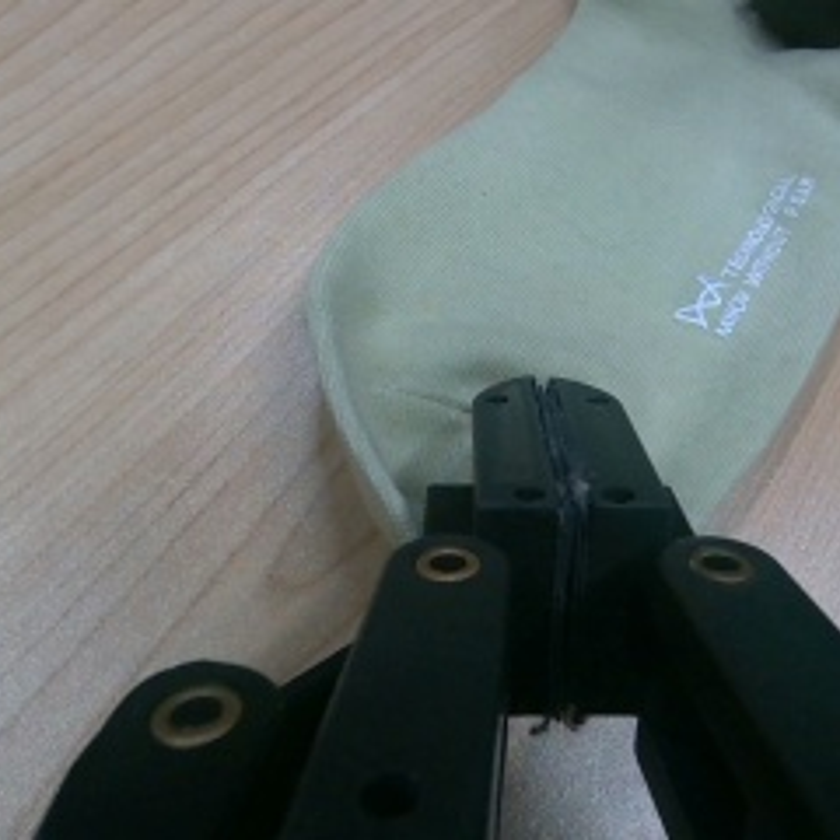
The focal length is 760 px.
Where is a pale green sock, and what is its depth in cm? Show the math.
Pixel: (614, 243)
Edges: (443, 143), (803, 380)
Apparent size = √((803 − 443)² + (380 − 143)²) = 431 px
Real size ≈ 7.4 cm
Distance = focal length × real size / apparent size = 760 × 7.4 / 431 = 13.0 cm
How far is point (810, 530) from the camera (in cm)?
11.8
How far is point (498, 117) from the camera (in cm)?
14.6
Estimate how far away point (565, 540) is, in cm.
7.6
